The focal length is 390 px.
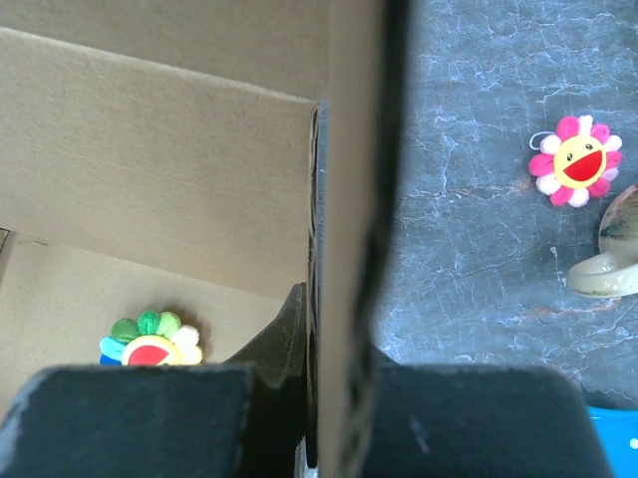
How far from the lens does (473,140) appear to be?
310 mm

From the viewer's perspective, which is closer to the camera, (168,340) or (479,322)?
(168,340)

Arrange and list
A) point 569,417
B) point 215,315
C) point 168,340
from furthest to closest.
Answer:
point 215,315
point 168,340
point 569,417

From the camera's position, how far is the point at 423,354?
0.298 m

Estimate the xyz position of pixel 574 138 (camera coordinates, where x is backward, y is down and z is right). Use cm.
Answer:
(-28.6, -7.5, 19.1)

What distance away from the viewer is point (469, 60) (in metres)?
0.314

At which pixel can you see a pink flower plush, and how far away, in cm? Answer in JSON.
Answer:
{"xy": [577, 160], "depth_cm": 28.7}

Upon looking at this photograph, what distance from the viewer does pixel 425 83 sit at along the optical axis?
31.3 centimetres

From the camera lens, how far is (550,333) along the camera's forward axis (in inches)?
11.76

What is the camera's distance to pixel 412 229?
1.000 ft

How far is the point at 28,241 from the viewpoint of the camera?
30.5 centimetres

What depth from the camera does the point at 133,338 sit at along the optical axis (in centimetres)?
27.6

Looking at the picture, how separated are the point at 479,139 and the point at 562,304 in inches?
5.66

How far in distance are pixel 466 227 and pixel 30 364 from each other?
0.353 metres

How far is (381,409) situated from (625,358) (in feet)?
1.186

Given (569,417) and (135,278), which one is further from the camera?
(135,278)

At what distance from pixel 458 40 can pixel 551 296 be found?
0.218 m

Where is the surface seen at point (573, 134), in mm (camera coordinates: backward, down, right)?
(-286, -78, 190)
